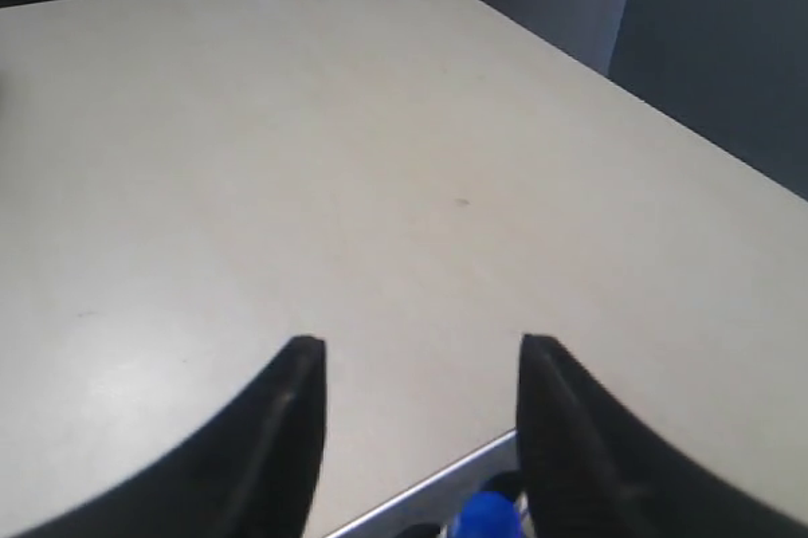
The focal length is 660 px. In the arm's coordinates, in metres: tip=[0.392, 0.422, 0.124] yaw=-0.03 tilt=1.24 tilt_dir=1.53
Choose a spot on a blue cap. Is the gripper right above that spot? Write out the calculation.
Blue cap: pixel (487, 527)
Where the gripper would land: (412, 531)
Error right in the picture: about 0.012 m
Error up in the picture: about -0.015 m
Picture right, in the arm's axes = (cos(yaw), sin(yaw)) = (cos(-0.03), sin(-0.03)) = (1.000, -0.030)
Picture up, in the arm's axes = (-sin(yaw), cos(yaw)) = (0.030, 1.000)
Move = error right * picture right + error up * picture up = 0.012 * (1.000, -0.030) + (-0.015) * (0.030, 1.000) = (0.012, -0.015) m
New position = tip + move = (0.392, 0.422) + (0.012, -0.015) = (0.404, 0.407) m
Distance to move = sqrt(0.012^2 + (-0.015)^2) = 0.019 m
Lined up (within 0.02 m)? 0.019 < 0.02, so yes
